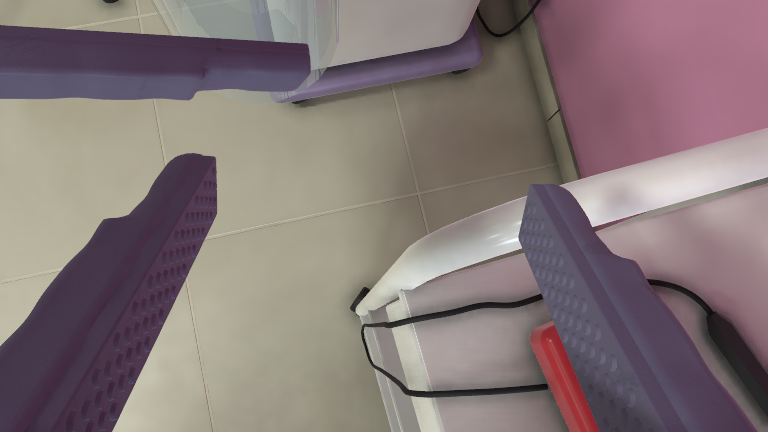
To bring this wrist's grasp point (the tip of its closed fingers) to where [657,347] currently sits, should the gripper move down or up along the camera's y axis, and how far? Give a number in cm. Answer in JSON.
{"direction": "down", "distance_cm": 2.7}

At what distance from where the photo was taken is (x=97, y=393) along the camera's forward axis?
93 millimetres

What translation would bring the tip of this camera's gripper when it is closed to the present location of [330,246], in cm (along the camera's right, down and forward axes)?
(-9.7, 6.2, 101.5)

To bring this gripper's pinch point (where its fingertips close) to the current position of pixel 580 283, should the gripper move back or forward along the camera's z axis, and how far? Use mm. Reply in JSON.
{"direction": "back", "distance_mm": 42}

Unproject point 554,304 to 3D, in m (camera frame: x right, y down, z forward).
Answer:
(0.038, 0.020, 0.140)

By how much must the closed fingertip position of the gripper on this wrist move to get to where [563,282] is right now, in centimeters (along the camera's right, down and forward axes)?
(4.1, 1.9, -3.4)

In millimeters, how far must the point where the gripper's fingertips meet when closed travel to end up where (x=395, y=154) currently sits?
1064

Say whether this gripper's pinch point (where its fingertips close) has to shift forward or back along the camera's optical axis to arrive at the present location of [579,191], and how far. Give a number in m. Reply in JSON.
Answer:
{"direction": "forward", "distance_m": 0.107}

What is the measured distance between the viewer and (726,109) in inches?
29.57

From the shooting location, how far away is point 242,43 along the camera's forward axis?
20.3 cm

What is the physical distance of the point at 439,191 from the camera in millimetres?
1219

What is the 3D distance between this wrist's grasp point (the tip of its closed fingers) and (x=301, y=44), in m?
0.074

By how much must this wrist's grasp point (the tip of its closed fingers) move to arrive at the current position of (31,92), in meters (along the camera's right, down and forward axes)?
(-0.097, -0.030, 0.012)

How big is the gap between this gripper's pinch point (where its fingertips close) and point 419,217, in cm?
104.1

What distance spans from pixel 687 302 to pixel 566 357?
115 mm

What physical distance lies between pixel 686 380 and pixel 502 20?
128.3cm

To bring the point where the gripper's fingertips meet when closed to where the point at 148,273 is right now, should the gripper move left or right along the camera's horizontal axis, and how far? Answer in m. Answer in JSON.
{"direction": "left", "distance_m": 0.039}

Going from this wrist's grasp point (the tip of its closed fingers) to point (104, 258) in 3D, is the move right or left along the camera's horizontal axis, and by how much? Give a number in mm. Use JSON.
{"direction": "left", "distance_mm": 47}

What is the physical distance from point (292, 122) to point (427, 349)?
87.4 cm

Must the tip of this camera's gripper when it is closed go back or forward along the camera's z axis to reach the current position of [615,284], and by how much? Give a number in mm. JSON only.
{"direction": "back", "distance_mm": 45}
